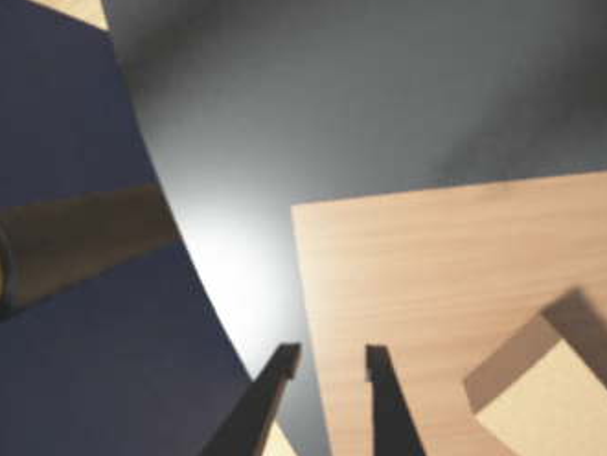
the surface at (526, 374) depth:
19.3 centimeters
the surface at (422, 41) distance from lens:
21.5 centimeters
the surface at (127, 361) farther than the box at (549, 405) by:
41.5 centimeters
